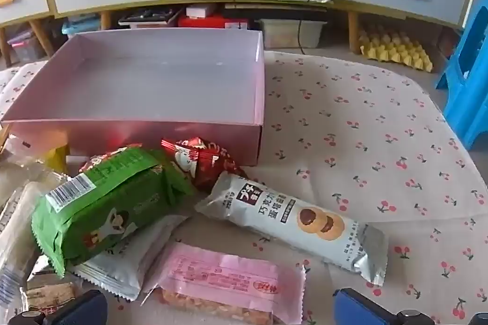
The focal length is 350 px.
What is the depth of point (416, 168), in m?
0.304
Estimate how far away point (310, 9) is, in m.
0.945
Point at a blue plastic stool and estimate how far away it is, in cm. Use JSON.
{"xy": [477, 59], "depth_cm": 66.4}
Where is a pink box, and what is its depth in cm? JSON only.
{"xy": [112, 89], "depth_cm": 38.4}
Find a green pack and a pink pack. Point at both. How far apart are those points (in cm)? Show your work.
Green pack: at (133, 186), depth: about 22.1 cm
Pink pack: at (253, 291), depth: about 20.6 cm
Difference across the image: about 10.0 cm
Depth difference = 22.1 - 20.6 = 1.5 cm
Distance = sqrt(difference across the image^2 + depth difference^2) = sqrt(10.0^2 + 1.5^2) = 10.1 cm
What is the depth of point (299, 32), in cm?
103.8
